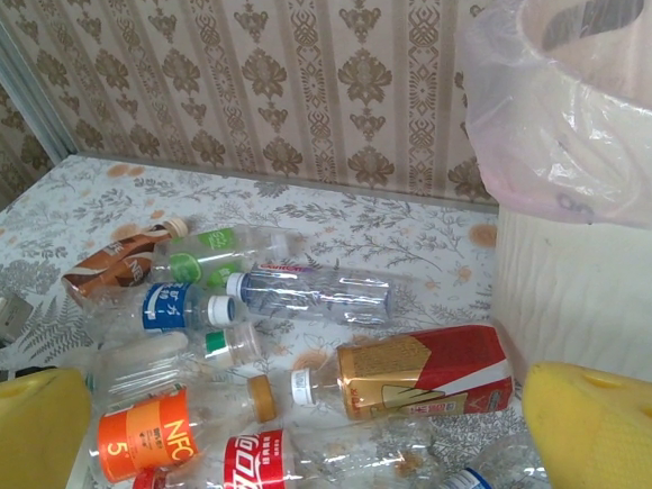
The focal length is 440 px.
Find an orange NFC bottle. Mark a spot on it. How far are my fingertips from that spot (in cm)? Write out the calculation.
Where the fingertips would meet: at (305, 386), depth ≈ 9.3 cm
Orange NFC bottle: at (151, 432), depth ≈ 36.3 cm
Ahead = object depth - fingertip depth = 36.3 - 9.3 = 27.0 cm
Right of the fingertips ≈ -12.5 cm
Down from the fingertips ≈ 14.2 cm
Total distance = sqrt(ahead^2 + right^2 + down^2) = sqrt(27.0^2 + (-12.5)^2 + 14.2^2) = 33.0 cm
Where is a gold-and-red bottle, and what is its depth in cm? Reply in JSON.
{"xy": [426, 372], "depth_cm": 35.5}
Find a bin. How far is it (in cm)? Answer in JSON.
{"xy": [577, 288], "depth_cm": 26.5}
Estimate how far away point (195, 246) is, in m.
0.517
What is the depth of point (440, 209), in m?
0.578
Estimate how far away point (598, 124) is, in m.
0.197
